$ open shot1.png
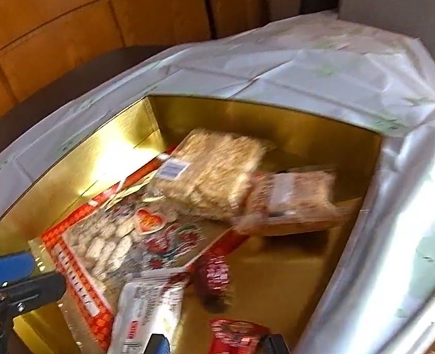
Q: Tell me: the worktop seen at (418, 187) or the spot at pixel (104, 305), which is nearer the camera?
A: Looks like the spot at pixel (104, 305).
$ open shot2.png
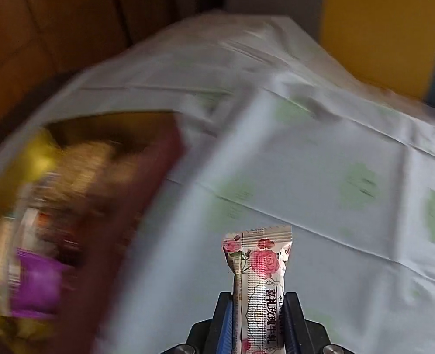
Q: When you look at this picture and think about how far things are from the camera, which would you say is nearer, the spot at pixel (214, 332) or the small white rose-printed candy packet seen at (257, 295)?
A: The spot at pixel (214, 332) is closest.
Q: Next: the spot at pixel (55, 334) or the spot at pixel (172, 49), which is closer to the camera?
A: The spot at pixel (55, 334) is in front.
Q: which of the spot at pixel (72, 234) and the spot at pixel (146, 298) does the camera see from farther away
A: My answer is the spot at pixel (72, 234).
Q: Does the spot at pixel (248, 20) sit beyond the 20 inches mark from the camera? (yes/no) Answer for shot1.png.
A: Yes
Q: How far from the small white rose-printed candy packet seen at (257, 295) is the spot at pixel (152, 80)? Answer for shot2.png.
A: About 18.2 inches, straight-line.
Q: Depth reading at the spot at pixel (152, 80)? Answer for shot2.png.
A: It's about 18.8 inches away.
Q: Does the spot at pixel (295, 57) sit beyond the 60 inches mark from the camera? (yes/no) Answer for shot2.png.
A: No
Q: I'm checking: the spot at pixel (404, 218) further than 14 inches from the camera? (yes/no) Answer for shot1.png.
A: No
